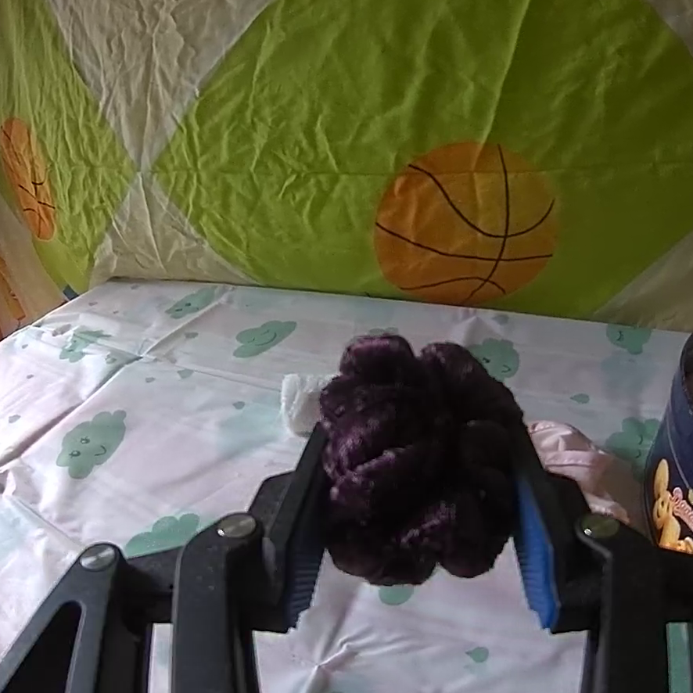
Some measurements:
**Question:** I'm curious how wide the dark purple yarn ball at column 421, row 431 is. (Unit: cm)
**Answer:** 4.1 cm.

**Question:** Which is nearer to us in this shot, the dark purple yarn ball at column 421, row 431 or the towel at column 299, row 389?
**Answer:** The dark purple yarn ball.

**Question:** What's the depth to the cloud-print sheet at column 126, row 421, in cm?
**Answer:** 27.3 cm.

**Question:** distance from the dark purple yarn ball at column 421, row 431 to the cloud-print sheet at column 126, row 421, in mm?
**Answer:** 268 mm.

